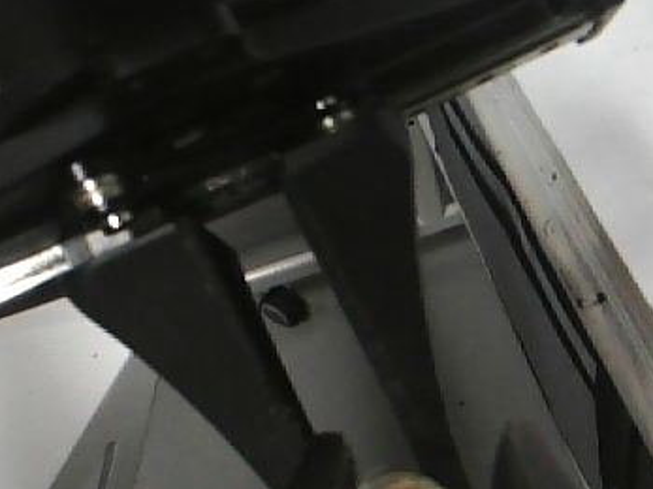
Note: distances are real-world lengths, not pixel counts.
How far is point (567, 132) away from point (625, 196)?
3.7 centimetres

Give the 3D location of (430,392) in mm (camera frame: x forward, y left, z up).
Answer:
(155, -18, -25)

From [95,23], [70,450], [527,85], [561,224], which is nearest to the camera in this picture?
[95,23]

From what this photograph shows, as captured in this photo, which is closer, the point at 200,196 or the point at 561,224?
the point at 200,196

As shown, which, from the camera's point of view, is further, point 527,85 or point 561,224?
point 527,85

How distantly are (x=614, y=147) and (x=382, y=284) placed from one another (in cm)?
15.2

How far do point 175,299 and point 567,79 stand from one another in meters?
0.193

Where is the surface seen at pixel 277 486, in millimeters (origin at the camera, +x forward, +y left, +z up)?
(164, 8, -43)

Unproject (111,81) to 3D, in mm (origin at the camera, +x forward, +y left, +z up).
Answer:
(144, 32, 25)

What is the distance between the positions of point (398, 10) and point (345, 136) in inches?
0.90

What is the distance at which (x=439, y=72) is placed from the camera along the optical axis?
0.164m

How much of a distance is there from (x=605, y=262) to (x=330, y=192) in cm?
14.3

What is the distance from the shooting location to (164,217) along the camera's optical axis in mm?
156

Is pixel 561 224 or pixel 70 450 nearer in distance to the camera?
pixel 561 224

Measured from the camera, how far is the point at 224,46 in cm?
14.2

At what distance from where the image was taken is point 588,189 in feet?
0.927

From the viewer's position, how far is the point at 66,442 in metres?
0.429

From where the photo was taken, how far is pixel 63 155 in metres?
0.150

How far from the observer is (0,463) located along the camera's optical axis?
1.424 feet

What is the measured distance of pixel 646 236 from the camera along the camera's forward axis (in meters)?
0.261

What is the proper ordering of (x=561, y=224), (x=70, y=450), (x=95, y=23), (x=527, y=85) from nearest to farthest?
(x=95, y=23)
(x=561, y=224)
(x=527, y=85)
(x=70, y=450)

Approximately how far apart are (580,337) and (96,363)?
0.233 m

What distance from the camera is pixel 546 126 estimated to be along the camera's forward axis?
0.305 meters
